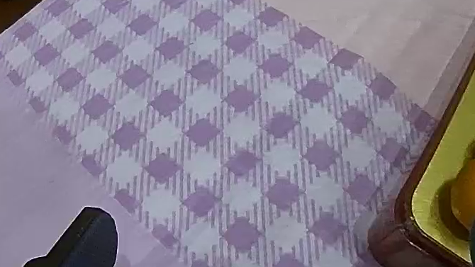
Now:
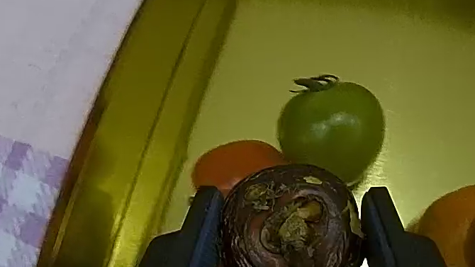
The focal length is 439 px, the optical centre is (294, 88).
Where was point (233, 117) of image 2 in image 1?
out of view
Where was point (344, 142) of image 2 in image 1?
out of view
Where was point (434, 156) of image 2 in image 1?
out of view
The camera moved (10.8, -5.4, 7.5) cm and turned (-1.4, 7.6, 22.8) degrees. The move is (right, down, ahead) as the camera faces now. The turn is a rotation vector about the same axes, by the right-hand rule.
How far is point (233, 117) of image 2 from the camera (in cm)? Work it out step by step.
Same point in image 1: out of view, so can't triangulate
Depth ~ 17.7 cm
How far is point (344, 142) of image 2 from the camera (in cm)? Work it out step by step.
Same point in image 1: out of view, so can't triangulate
Depth ~ 14.1 cm
